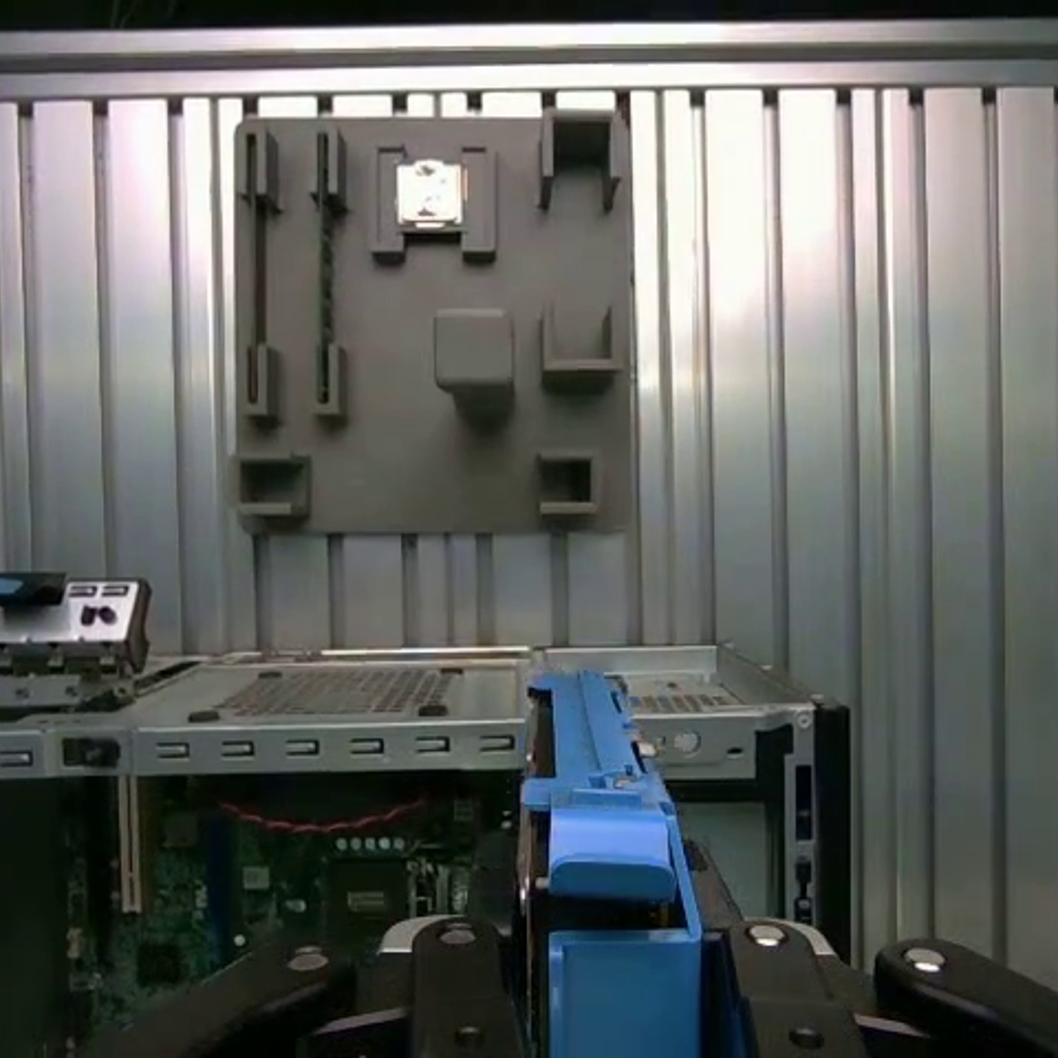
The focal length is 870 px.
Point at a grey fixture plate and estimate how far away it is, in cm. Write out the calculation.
Pixel: (433, 444)
Edge pixels: (432, 117), (432, 530)
Size in pixels = 530 − 117 = 413 px
Physical size ≈ 21.6 cm
Distance from the camera = focal length × physical size ÷ size in pixels = 870 × 21.6 ÷ 413 = 45.5 cm
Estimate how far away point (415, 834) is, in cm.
45.0
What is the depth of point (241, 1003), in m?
0.10
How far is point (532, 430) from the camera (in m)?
0.46
